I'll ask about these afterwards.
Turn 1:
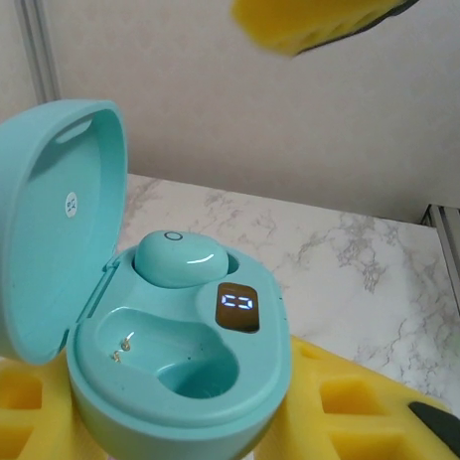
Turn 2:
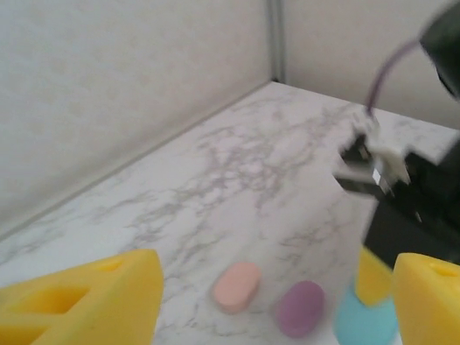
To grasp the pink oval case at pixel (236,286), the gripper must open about 6.0 centimeters.
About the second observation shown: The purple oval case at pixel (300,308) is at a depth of 35.1 centimeters.
